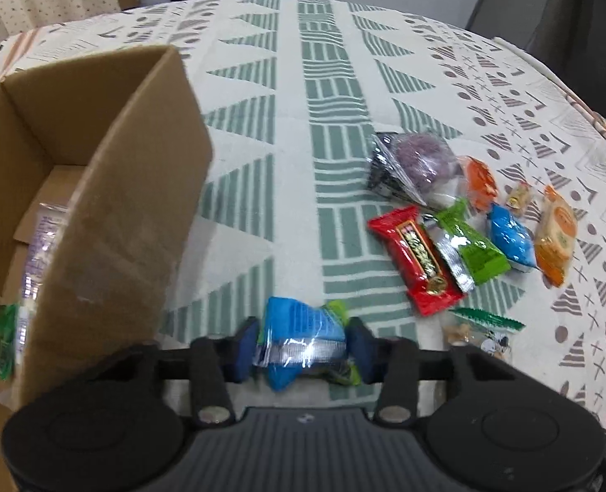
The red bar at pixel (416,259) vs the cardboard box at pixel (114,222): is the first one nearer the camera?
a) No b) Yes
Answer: a)
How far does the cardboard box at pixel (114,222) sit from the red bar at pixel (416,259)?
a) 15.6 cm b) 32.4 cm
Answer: a)
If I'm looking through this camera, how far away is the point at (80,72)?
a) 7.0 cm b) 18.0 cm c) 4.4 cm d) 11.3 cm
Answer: d)
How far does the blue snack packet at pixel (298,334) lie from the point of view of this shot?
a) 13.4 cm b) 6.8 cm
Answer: a)
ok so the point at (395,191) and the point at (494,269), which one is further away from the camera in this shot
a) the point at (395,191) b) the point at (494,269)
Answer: a)
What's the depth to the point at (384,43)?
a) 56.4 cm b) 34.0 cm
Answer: b)
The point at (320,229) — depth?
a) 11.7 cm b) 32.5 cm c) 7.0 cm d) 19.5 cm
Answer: d)
